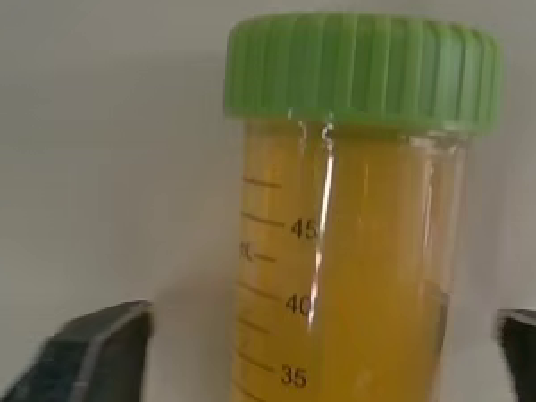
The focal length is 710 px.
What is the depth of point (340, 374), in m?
0.091
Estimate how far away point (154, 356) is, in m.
0.116
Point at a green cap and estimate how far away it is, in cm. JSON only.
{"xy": [320, 67], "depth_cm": 8.4}
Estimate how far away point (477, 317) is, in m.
0.110
